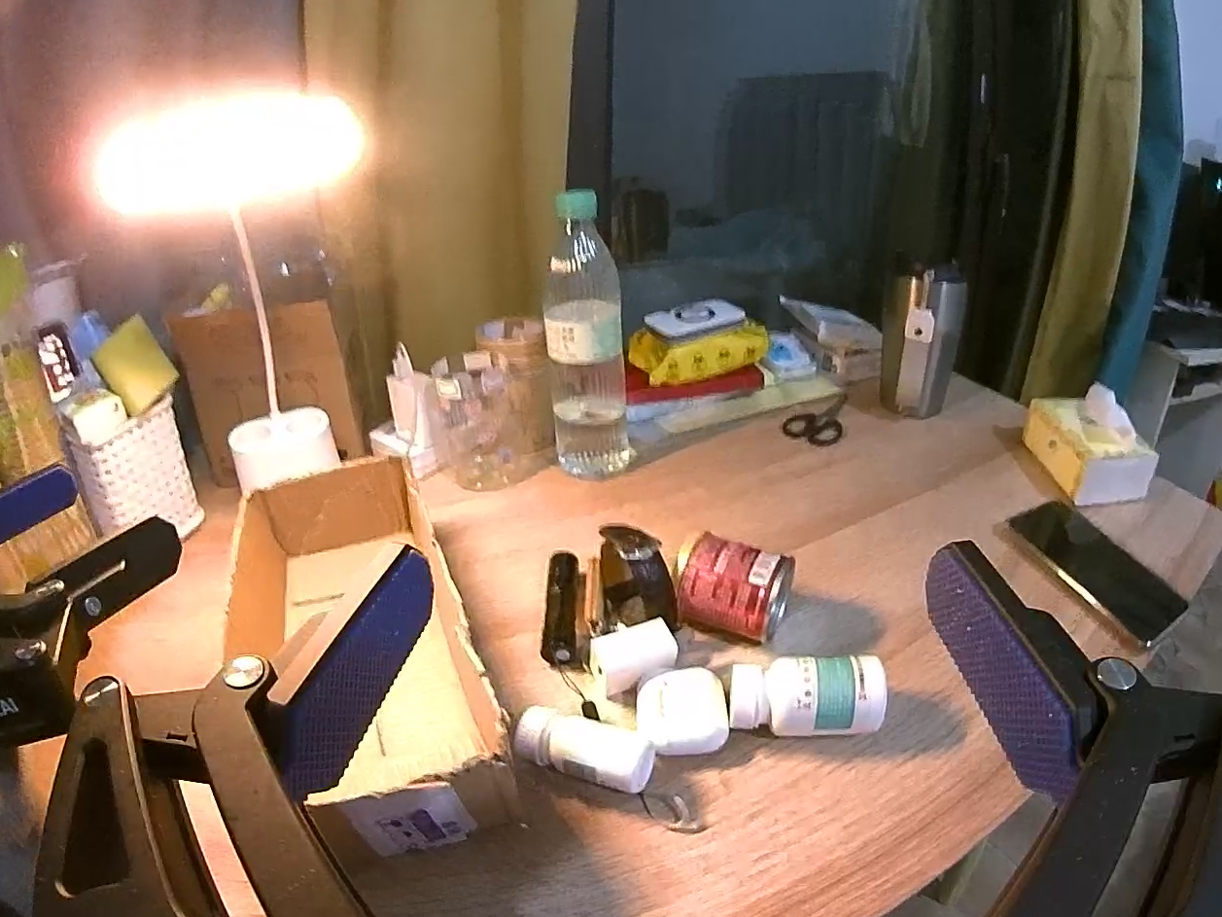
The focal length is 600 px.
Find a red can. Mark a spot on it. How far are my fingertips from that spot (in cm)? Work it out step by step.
Where the fingertips would meet: pixel (683, 535), depth ≈ 12.9 cm
Red can: pixel (737, 585), depth ≈ 31.3 cm
Ahead = object depth - fingertip depth = 31.3 - 12.9 = 18.4 cm
Right of the fingertips ≈ 3.1 cm
Down from the fingertips ≈ 8.2 cm
Distance = √(ahead² + right² + down²) = √(18.4² + 3.1² + 8.2²) = 20.4 cm
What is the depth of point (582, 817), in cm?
21.8
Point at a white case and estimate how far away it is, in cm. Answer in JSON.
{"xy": [683, 712], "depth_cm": 25.5}
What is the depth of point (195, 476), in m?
0.438
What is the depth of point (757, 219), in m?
0.871
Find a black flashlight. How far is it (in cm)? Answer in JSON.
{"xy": [559, 605], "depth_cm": 33.6}
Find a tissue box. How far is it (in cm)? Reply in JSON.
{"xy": [1087, 454], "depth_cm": 41.3}
